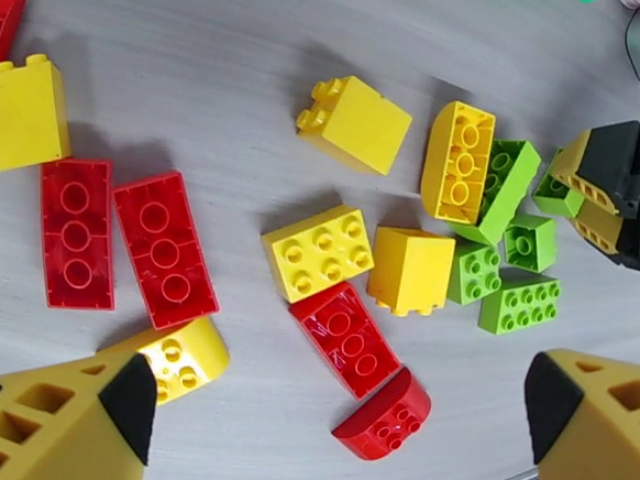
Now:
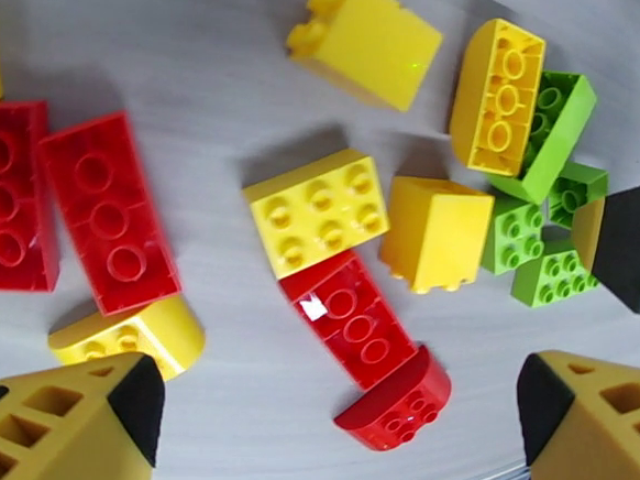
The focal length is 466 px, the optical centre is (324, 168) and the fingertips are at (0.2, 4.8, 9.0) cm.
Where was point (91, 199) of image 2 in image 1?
[151, 237]
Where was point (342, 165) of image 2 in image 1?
[339, 216]
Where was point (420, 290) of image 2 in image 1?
[400, 313]
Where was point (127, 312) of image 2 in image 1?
[173, 327]
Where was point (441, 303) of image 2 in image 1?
[419, 332]
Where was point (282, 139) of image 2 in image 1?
[292, 197]
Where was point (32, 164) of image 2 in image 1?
[106, 208]
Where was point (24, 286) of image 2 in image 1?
[89, 305]
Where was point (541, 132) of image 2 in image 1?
[494, 188]
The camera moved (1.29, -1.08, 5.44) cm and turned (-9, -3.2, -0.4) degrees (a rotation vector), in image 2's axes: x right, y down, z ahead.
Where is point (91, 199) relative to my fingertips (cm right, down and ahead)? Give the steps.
Match in image 1: (151, 237)
Lens distortion: too large to triangulate
Estimated depth: about 13.4 cm
Right of the camera: about -7.5 cm
Down from the camera: about 1.0 cm
Offset = (right, down, depth) - fingertips = (-7.5, 1.0, 13.4) - (0.2, 4.8, 9.0) = (-7.7, -3.8, 4.4) cm
Is that point where the fingertips would close? no
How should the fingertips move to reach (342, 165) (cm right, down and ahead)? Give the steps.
Match in image 1: (339, 216)
Lens distortion: small
Without the rotation = (339, 216) rotated by (9, 3.2, 0.4) degrees = (365, 143)
Parallax in x = 365 - 342 = 23 px
Pixels from centre = 365 - 324 = 41 px
Depth = (focal length * move right - pixels from centre * move ahead) / parallax = (466 * 1.29 - 41 * 5.44) / 23 = (601.14 - 223.04) / 23 = 378.1 / 23 = 16.4 cm
Right of the camera = (x - centre x) * depth / focal length = (342 - 324) * 16.4 / 466 = 0.6 cm
Down from the camera = (y - centre y) * depth / focal length = (165 - 168) * 16.4 / 466 = -0.1 cm
Offset = (right, down, depth) - fingertips = (0.6, -0.1, 16.4) - (0.2, 4.8, 9.0) = (0.4, -4.9, 7.4) cm
Is that point where the fingertips would close? no
